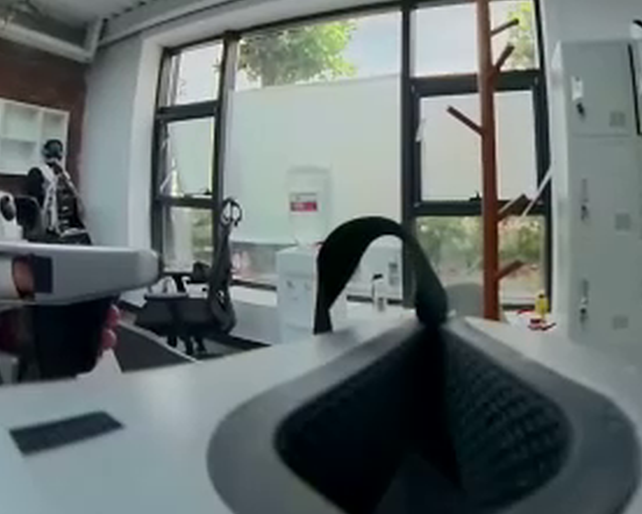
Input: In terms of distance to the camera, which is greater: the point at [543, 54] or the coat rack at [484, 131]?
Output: the point at [543, 54]
